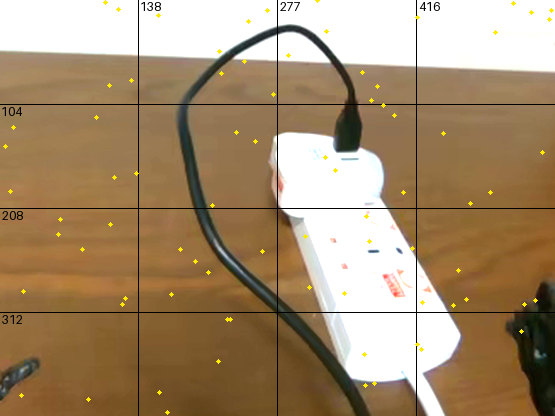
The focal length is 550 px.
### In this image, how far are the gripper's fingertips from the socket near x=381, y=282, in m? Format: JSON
{"value_m": 0.233}

